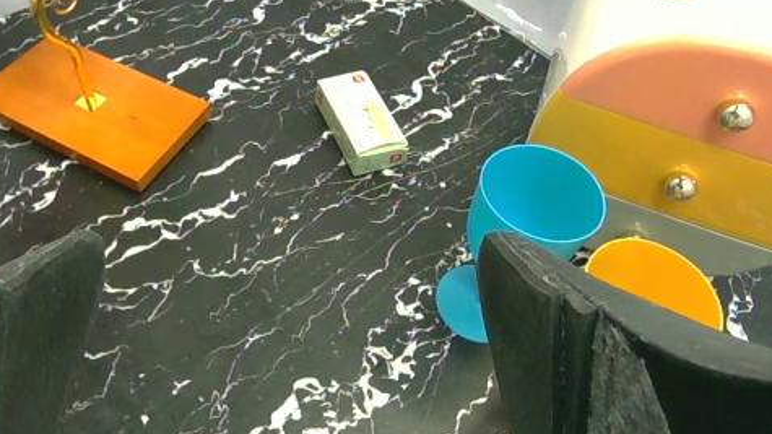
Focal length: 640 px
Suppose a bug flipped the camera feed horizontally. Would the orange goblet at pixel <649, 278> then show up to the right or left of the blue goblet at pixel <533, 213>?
left

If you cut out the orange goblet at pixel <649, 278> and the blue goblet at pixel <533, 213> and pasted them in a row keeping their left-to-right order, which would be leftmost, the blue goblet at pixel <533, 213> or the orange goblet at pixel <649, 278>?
the blue goblet

